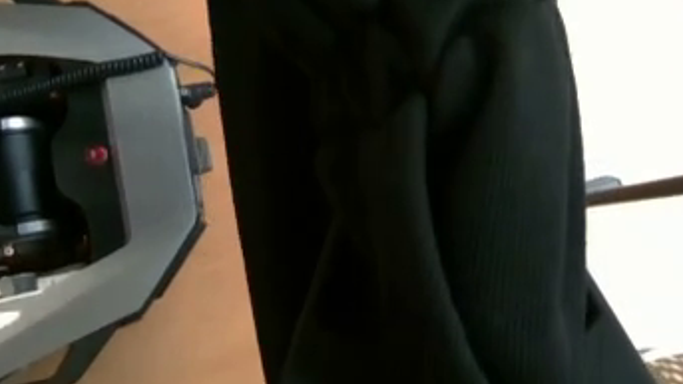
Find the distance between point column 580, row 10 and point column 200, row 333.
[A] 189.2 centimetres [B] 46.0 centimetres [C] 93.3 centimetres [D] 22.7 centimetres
C
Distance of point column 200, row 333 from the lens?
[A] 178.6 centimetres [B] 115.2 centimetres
B
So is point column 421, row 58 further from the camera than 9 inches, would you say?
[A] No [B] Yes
A
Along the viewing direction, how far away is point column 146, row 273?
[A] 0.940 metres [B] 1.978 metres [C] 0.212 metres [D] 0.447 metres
A
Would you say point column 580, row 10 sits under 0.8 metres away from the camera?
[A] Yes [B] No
B
